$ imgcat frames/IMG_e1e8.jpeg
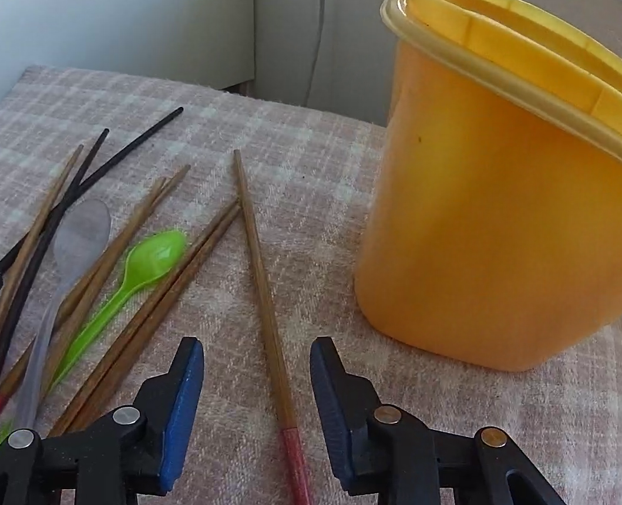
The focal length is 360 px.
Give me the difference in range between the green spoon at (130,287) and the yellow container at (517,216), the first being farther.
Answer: 3.1 in
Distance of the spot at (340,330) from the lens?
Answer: 6.5 in
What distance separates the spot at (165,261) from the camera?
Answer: 6.7 in
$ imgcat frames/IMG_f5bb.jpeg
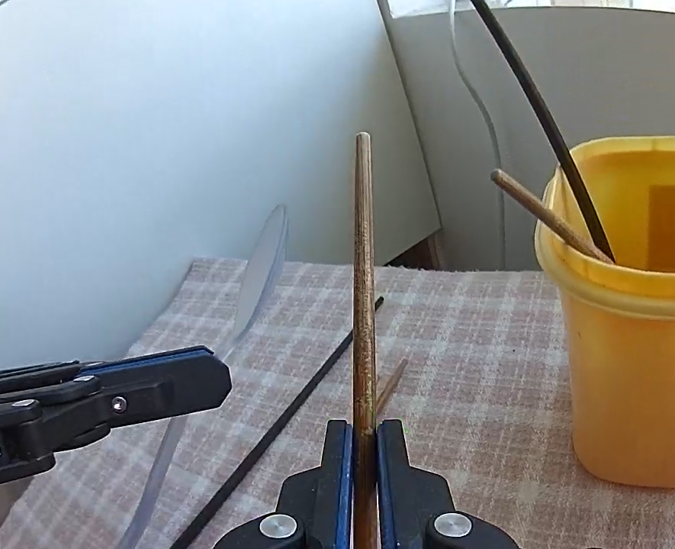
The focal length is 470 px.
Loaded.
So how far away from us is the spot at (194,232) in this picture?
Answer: 19.9 in
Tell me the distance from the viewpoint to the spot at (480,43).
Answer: 16.5 in
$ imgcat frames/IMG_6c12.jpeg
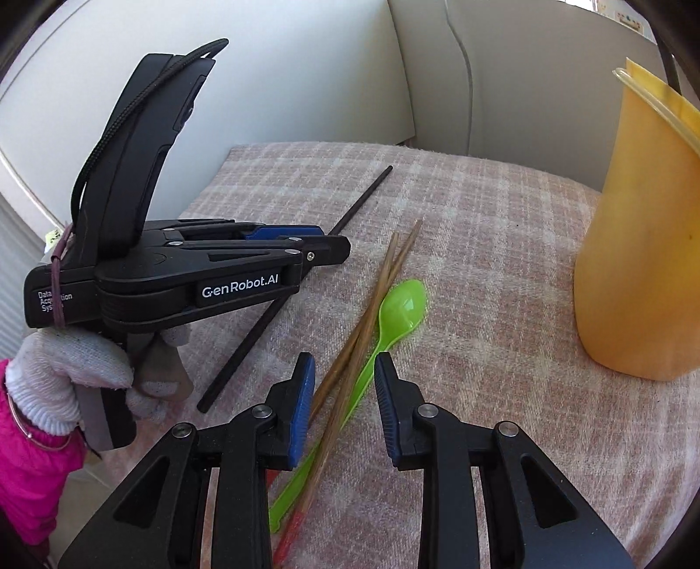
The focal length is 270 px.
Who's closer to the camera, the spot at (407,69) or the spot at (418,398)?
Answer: the spot at (418,398)
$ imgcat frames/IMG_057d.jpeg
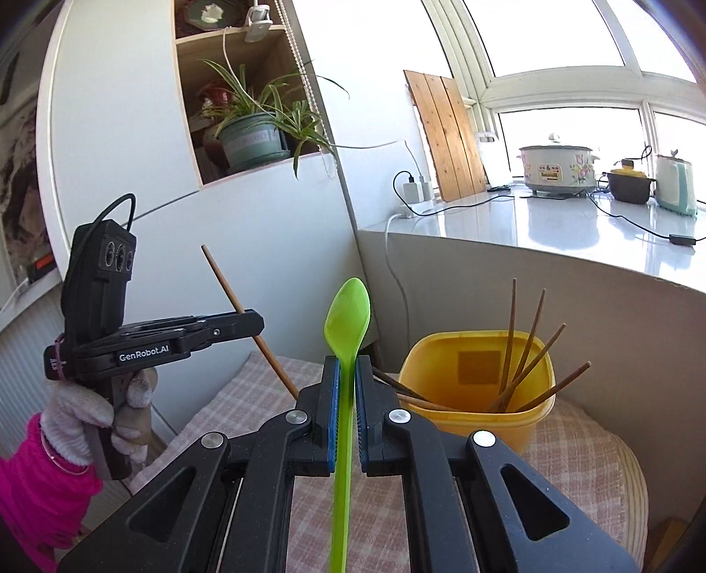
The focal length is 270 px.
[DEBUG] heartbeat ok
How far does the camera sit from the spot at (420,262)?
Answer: 19.9 in
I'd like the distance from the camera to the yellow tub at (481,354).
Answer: 10.4 in
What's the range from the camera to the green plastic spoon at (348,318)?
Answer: 4.8 in
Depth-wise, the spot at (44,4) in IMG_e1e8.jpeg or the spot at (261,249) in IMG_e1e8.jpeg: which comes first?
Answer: the spot at (261,249) in IMG_e1e8.jpeg
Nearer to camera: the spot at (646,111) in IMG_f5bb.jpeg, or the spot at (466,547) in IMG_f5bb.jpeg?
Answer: the spot at (466,547) in IMG_f5bb.jpeg
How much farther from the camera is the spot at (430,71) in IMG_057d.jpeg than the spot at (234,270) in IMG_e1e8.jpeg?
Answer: 19.9 in
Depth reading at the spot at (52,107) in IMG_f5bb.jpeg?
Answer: 14.8 in
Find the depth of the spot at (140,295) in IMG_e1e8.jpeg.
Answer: 6.4 in
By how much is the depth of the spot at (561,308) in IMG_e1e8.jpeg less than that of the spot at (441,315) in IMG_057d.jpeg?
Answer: 15.8 in
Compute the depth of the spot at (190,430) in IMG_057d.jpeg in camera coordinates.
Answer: 14.7 in
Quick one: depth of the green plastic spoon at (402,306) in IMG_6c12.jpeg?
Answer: 5.7 in
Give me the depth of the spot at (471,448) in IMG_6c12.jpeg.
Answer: 2.4 in
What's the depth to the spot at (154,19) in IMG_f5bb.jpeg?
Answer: 15.6 in
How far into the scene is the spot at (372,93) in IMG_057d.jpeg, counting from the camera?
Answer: 22.7 in
